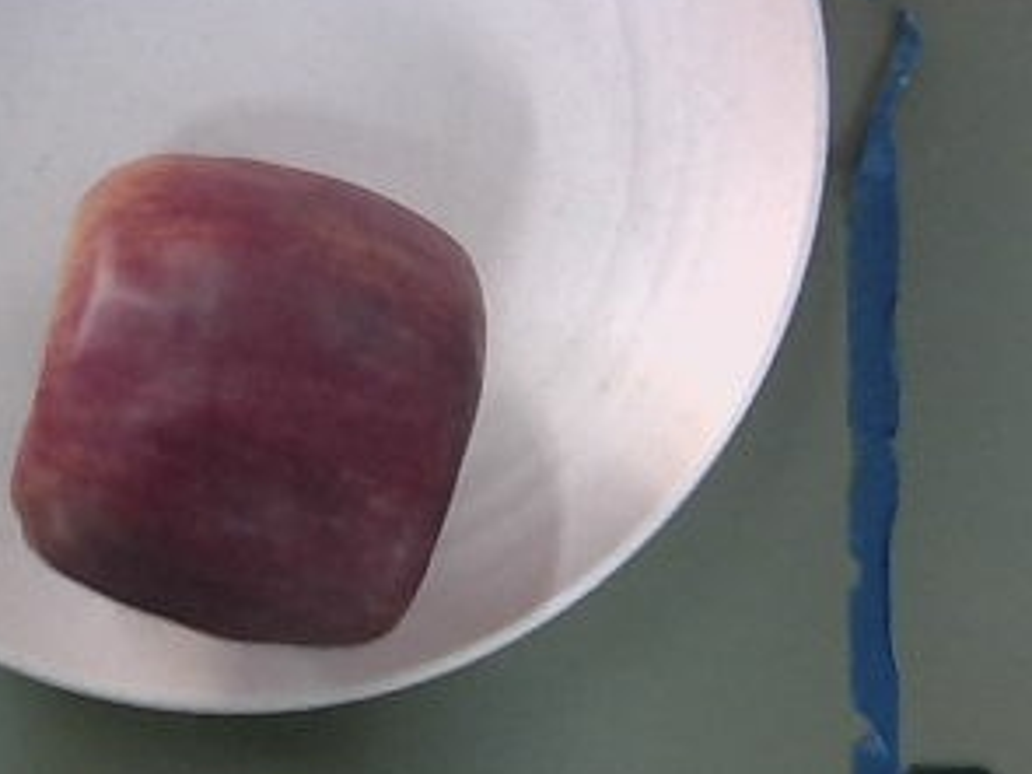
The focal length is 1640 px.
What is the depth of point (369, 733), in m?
0.33
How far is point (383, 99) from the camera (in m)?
0.29
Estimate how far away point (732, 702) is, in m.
0.33
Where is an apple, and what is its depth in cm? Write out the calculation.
Position in the image: (264, 358)
Edges: (200, 628), (308, 171)
Size in pixels = sqrt((308 - 200)**2 + (628 - 171)**2) = 470 px
True size ~ 7.1 cm
Depth = focal length * true size / size in pixels = 1640 * 7.1 / 470 = 24.8 cm
